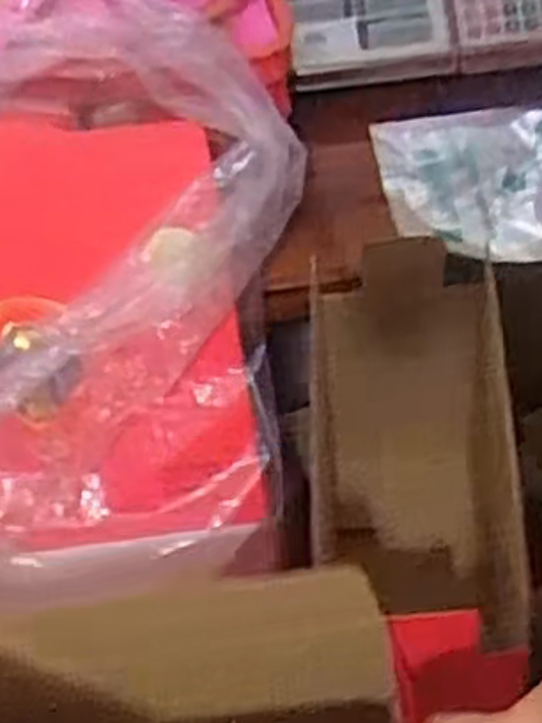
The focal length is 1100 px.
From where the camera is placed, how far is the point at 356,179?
107.2cm

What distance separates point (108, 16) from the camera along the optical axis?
860 mm

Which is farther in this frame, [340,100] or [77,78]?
[340,100]

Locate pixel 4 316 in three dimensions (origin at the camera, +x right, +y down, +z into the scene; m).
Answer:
(-0.215, -0.035, 0.918)

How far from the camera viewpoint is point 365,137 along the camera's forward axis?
109.2 centimetres

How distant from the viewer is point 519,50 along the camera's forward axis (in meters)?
1.065

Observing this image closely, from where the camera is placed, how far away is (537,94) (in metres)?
1.066

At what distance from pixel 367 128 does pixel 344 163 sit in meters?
0.043

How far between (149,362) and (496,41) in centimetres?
46.5

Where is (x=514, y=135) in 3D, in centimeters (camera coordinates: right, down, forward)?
(23.1, -21.3, 105.6)

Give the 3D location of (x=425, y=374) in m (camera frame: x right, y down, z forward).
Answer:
(0.151, 0.013, 1.070)

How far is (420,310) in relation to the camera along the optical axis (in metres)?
1.014

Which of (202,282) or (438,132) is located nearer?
(202,282)

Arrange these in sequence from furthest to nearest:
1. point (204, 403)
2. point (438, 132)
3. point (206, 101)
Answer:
1. point (438, 132)
2. point (204, 403)
3. point (206, 101)

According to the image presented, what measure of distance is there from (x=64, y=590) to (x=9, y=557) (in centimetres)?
6.0

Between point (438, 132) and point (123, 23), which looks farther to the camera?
point (438, 132)

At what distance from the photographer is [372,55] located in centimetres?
108.8

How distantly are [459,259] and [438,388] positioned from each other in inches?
6.34

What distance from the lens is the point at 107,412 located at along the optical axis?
35.59 inches

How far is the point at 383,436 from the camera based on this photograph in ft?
3.606

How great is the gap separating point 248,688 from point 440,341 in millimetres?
417

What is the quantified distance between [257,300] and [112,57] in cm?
23.4

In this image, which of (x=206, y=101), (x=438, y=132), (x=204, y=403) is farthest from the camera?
(x=438, y=132)
